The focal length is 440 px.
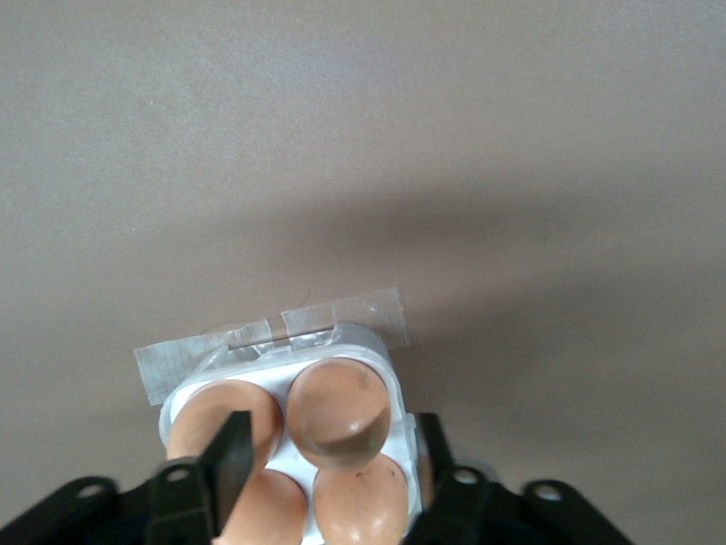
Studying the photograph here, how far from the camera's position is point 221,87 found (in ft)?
0.605

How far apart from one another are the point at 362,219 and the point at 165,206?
8.8 cm

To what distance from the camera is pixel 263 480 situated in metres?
0.173

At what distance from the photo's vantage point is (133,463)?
0.224m

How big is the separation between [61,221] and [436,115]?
0.173 metres

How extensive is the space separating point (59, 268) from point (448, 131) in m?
0.187

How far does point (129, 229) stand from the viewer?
197mm

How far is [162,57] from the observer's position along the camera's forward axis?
18.1cm

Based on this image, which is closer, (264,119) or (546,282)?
(264,119)

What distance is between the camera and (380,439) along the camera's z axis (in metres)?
0.162

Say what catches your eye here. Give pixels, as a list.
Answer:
- clear-plastic box (391,380)

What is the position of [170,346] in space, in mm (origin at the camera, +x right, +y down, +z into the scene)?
(-94, 35, 210)

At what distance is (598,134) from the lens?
7.64 inches

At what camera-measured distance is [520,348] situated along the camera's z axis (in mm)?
217

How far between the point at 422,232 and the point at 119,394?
168mm

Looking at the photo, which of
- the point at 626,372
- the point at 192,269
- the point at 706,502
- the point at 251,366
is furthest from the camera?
the point at 706,502

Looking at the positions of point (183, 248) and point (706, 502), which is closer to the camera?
point (183, 248)

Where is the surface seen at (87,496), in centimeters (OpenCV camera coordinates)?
(-6.6, 5.2, 10.3)
